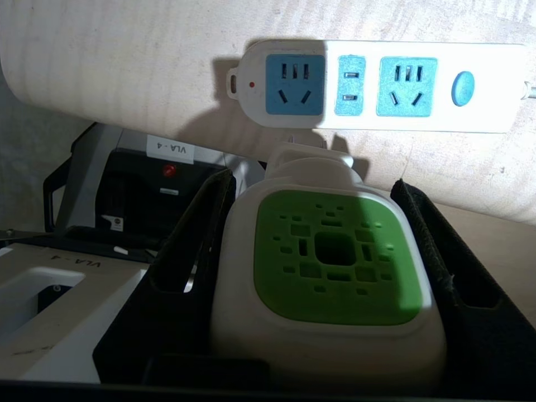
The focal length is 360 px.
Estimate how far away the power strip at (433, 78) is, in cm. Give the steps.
Real size: about 4.9 cm
Opposite edges: (432, 131), (434, 43)
Size in the image = sqrt((434 - 432)^2 + (131 - 43)^2) = 88 px
Depth = focal length * real size / size in the image = 360 * 4.9 / 88 = 20.0 cm
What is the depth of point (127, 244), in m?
0.497
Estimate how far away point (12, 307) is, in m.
0.372
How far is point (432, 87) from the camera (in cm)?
20.6
